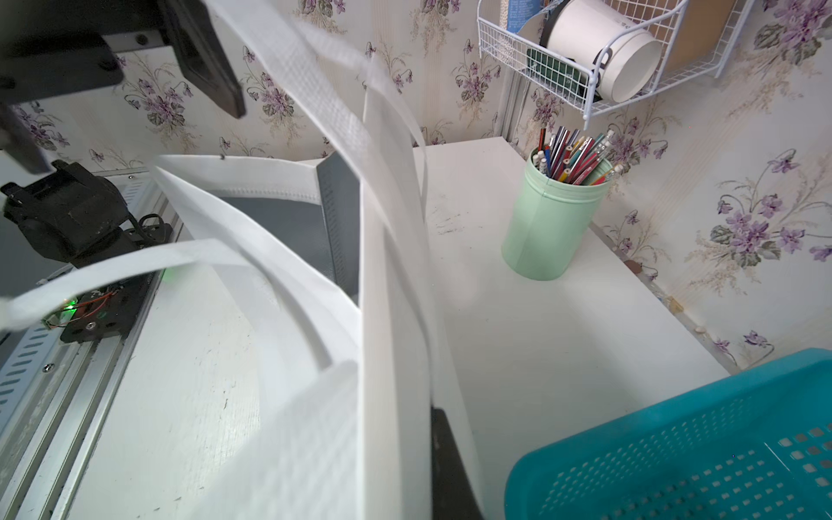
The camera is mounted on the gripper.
I need the offset from my fingertips to the teal basket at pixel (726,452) along my own left/right, up/down and forward/back axes. Spell it out.
Answer: Thirty-one centimetres right / twenty-one centimetres down / twelve centimetres forward.
is the pencil cup at pixel (556,208) on the gripper's right side
Answer: Yes.
Tell me the distance from the camera to the pencil cup at pixel (556,208). Spell it out.
Answer: Thirty-six centimetres.
